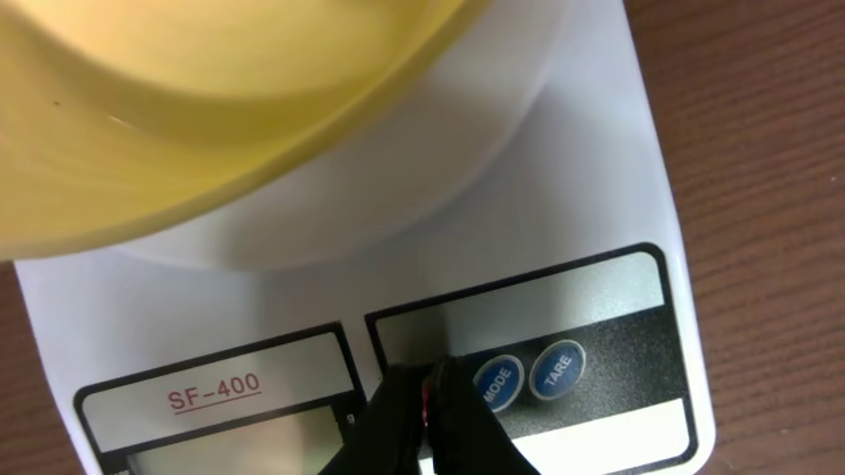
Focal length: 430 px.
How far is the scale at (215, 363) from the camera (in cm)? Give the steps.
Real size ≈ 15.1 cm
Edge pixels: (34, 334), (676, 223)
Size in pixels = sqrt((676 - 34)^2 + (334 - 223)^2) = 652 px
Distance from the camera = focal length * real size / size in pixels = 430 * 15.1 / 652 = 10.0 cm
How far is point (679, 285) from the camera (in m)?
0.096
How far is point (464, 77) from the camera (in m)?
0.082
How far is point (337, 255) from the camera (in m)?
0.095
